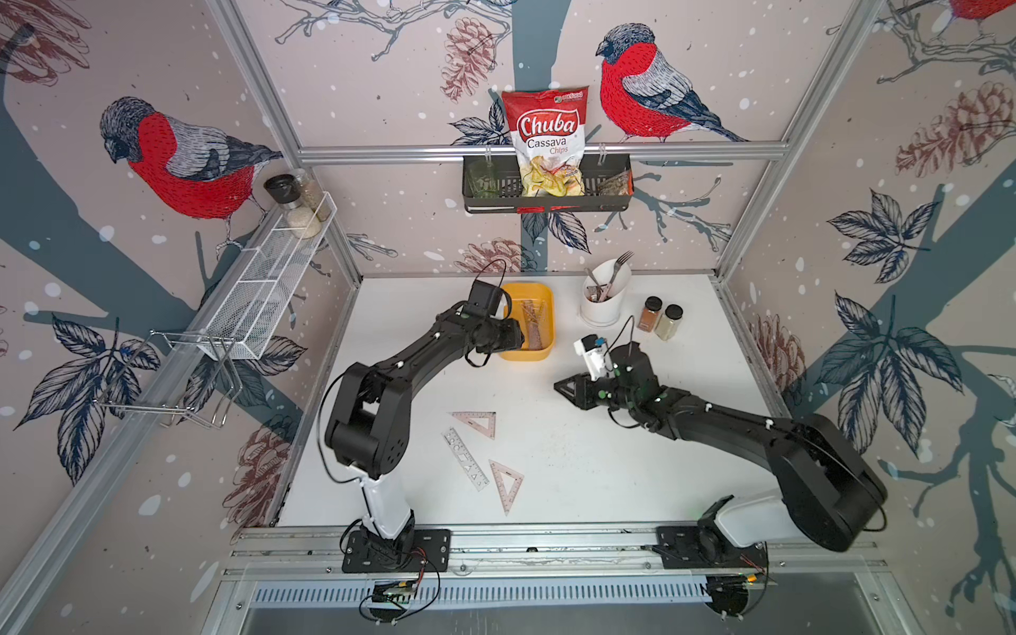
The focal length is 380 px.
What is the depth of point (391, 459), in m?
0.51
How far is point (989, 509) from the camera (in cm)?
56.9
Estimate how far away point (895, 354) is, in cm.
70.3
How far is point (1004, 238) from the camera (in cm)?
53.8
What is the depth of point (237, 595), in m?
0.71
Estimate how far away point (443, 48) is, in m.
0.81
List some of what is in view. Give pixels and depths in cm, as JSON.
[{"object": "clear grey stencil ruler", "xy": [534, 473], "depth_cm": 84.6}, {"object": "black lid jar on shelf", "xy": [286, 189], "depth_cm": 78.8}]
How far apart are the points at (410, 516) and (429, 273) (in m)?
0.78
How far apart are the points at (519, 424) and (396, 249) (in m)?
0.67
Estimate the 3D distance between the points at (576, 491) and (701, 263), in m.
0.83
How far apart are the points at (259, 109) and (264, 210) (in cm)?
21.7
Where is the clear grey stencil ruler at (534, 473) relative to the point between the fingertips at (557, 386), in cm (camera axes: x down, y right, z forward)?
19.0, -5.2, -0.6
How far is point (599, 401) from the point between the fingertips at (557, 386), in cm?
12.0
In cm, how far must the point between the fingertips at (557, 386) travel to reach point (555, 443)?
14.3
